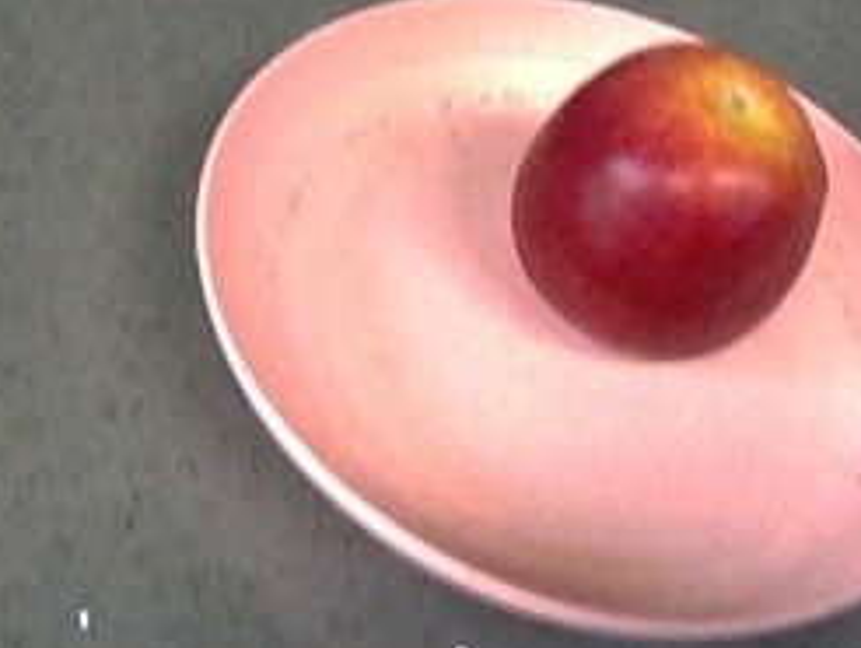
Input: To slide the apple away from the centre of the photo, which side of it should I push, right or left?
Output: left
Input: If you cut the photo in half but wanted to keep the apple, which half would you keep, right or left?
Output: right
